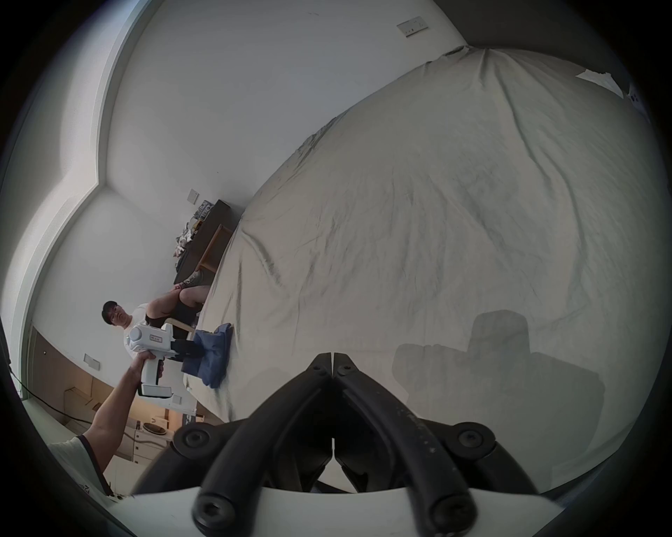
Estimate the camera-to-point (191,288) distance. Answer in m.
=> 1.320 m.
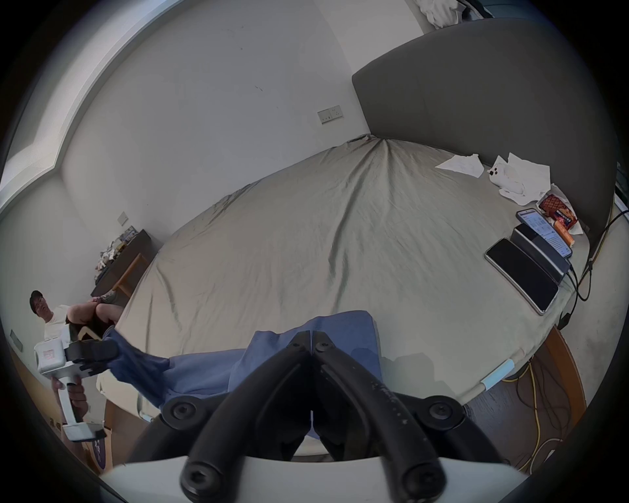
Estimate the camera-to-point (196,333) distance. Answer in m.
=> 0.365 m.
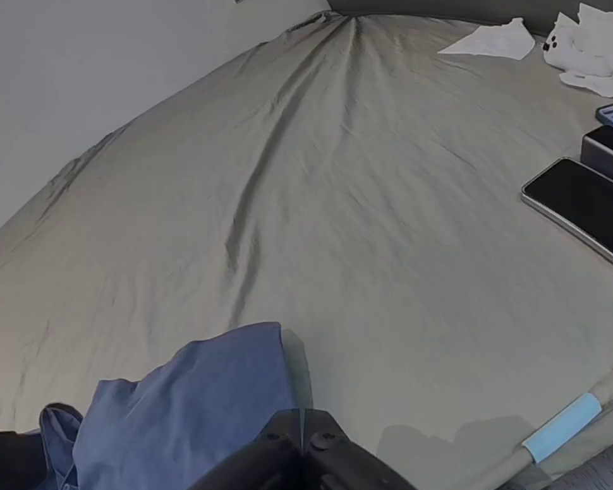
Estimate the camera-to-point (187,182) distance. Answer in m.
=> 0.580 m.
